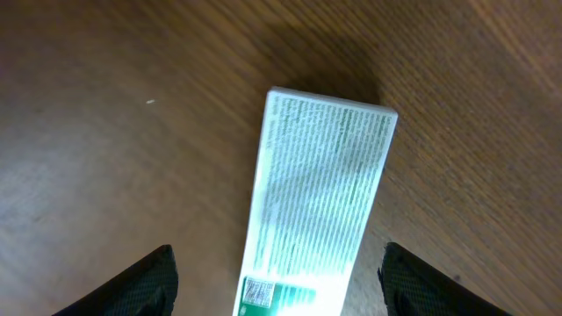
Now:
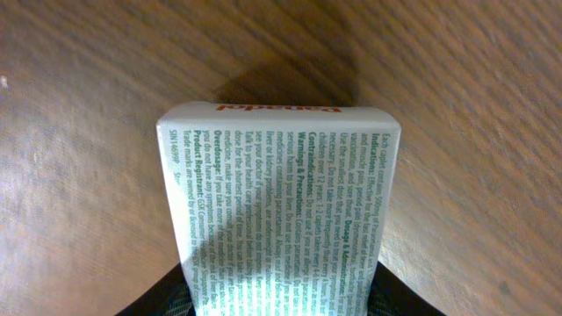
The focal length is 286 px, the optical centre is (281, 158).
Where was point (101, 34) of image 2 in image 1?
[216, 82]
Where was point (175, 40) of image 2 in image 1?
[259, 90]
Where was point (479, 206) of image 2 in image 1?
[438, 213]
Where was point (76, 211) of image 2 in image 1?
[169, 191]
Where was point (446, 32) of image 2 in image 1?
[416, 101]
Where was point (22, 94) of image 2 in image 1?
[158, 111]
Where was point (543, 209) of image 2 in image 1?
[480, 218]
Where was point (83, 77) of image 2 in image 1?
[199, 105]
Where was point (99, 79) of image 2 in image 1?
[208, 107]
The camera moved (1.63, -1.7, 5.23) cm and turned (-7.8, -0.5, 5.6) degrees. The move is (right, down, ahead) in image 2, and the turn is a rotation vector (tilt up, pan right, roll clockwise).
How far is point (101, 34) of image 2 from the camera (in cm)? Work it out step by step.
Same point in image 1: (216, 82)
Lens distortion: small
Without the rotation = (216, 82) rotated by (7.8, 0.5, -5.6) degrees = (206, 46)
Shift in x = 206 - 101 = 105 px
Pixels from centre = 206 - 281 = -75 px
Depth = (focal length · move right - pixels from centre · move ahead) / shift = (286 · 1.63 - (-75) · 5.23) / 105 = (466.18 - (-392.25)) / 105 = 858.43 / 105 = 8.2 cm
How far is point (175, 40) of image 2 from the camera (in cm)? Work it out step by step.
Same point in image 1: (259, 90)
Lens distortion: small
Without the rotation = (259, 90) rotated by (7.8, 0.5, -5.6) degrees = (252, 50)
Shift in x = 252 - 175 = 77 px
Pixels from centre = 252 - 281 = -29 px
Depth = (focal length · move right - pixels from centre · move ahead) / shift = (286 · 1.63 - (-29) · 5.23) / 77 = (466.18 - (-151.67)) / 77 = 617.85 / 77 = 8.0 cm
